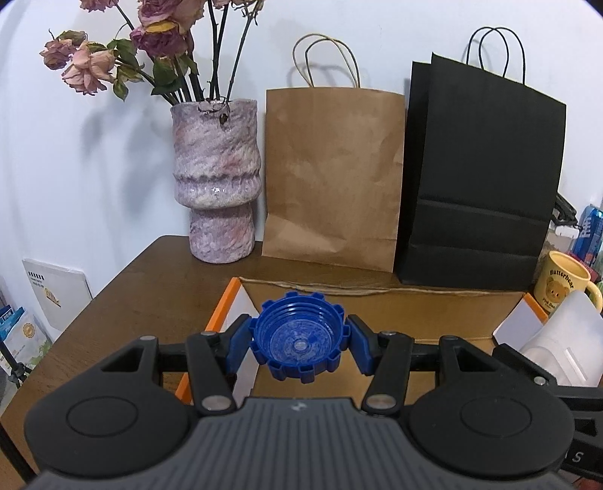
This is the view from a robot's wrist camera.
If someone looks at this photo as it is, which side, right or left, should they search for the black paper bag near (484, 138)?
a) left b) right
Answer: b
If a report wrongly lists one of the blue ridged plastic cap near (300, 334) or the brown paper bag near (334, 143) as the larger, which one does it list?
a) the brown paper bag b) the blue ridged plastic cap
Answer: b
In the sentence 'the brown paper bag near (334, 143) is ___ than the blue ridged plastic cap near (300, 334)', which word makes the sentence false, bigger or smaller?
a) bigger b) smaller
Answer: b
